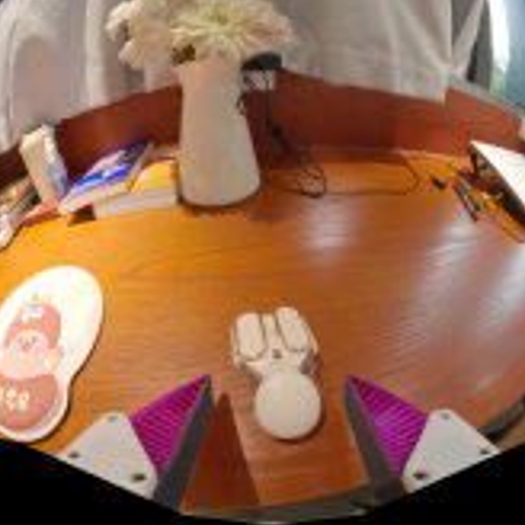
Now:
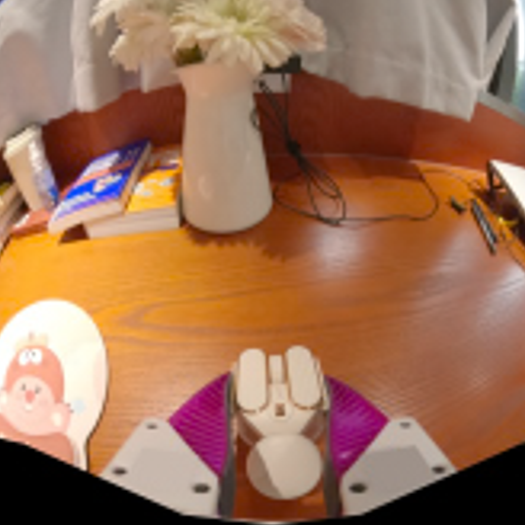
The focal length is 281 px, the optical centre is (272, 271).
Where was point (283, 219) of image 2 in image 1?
[270, 194]
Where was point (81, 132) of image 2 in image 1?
[91, 133]
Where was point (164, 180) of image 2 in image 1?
[165, 168]
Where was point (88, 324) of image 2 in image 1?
[89, 281]
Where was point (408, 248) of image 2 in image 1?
[387, 214]
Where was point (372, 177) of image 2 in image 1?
[356, 163]
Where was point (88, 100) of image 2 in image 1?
[99, 97]
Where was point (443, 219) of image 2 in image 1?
[424, 193]
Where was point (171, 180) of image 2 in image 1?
[170, 168]
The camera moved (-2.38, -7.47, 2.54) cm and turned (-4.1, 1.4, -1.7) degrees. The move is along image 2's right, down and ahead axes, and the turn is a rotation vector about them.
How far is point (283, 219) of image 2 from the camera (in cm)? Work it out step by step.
Match in image 1: (270, 194)
Lens distortion: small
Without the rotation = (270, 194) rotated by (4.1, -1.4, 1.7) degrees = (266, 172)
Shift in y = 172 - 219 = -47 px
Pixels from centre = 172 - 271 = -99 px
Depth = (focal length · move down - pixels from centre · move ahead) / shift = (281 · (-7.47) - (-99) · 2.54) / (-47) = (-2099.07 - (-251.46)) / (-47) = -1847.61 / (-47) = 39.3 cm
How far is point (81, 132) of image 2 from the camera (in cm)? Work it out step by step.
Match in image 1: (91, 133)
Lens distortion: too large to triangulate
Depth by eye ≈ 40.2 cm
